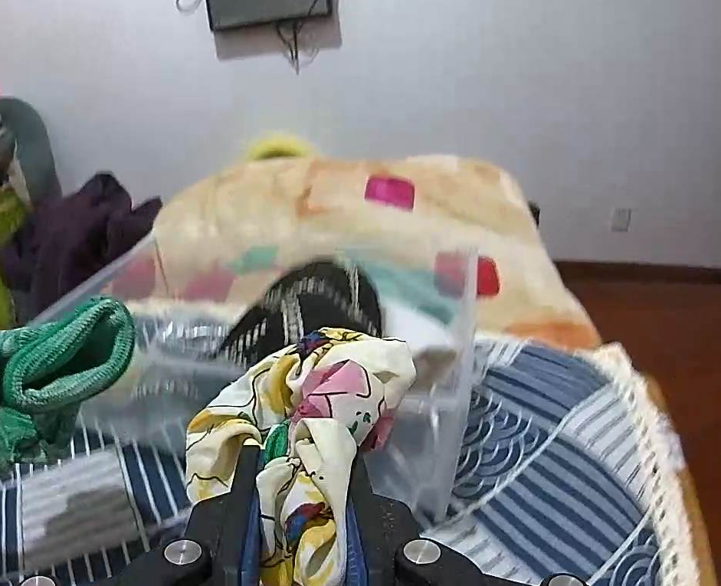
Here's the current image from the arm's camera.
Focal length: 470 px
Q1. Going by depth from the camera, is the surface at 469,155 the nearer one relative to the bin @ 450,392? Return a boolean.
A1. false

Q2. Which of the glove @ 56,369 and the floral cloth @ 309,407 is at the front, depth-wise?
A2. floral cloth

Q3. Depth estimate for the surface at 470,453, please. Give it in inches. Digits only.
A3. 9.6

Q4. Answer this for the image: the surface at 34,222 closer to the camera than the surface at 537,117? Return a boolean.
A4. true

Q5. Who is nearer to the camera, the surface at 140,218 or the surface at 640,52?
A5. surface at 140,218

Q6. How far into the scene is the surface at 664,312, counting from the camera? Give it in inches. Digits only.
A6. 58.9

